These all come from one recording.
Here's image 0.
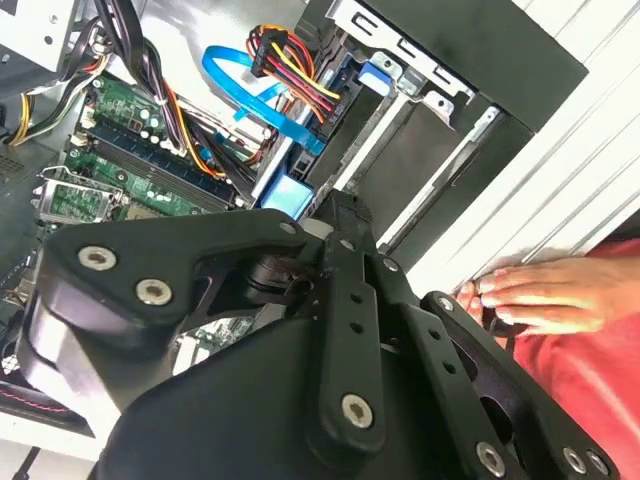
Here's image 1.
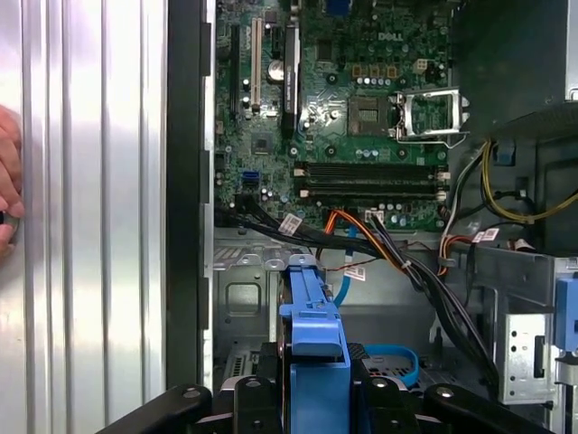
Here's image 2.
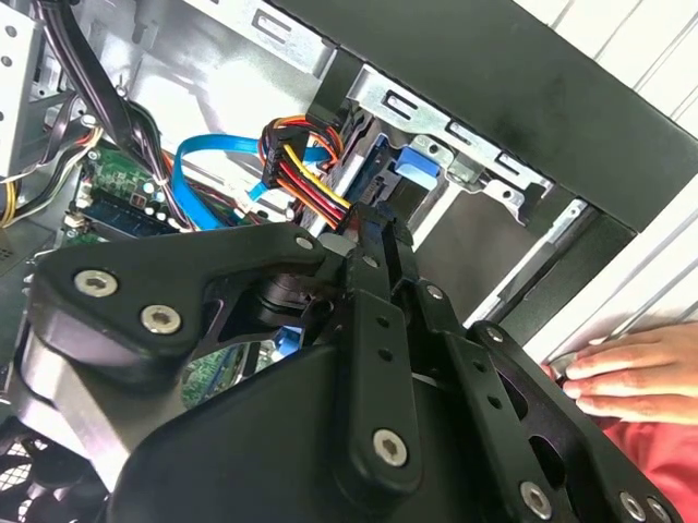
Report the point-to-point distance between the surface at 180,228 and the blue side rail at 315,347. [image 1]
114mm
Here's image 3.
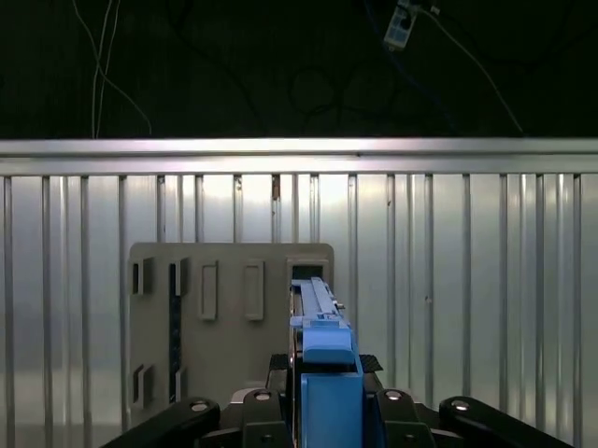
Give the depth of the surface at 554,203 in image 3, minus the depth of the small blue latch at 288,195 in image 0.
151mm
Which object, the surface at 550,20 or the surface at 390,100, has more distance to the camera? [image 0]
The surface at 550,20
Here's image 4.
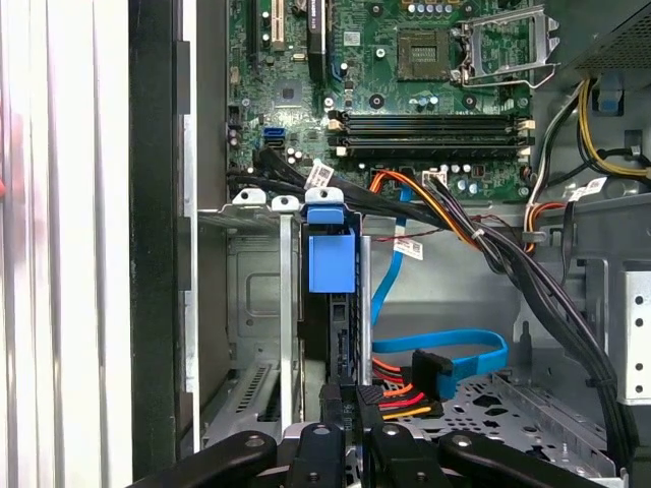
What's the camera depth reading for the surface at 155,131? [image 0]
353mm
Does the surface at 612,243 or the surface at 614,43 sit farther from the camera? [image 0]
The surface at 612,243
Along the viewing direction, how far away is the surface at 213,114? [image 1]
219mm
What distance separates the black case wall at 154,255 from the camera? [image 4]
169mm
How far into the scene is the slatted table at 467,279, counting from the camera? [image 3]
386mm
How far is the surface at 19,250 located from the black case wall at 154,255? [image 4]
263mm
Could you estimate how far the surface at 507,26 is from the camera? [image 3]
1221mm
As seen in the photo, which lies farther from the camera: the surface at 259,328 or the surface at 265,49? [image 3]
The surface at 265,49
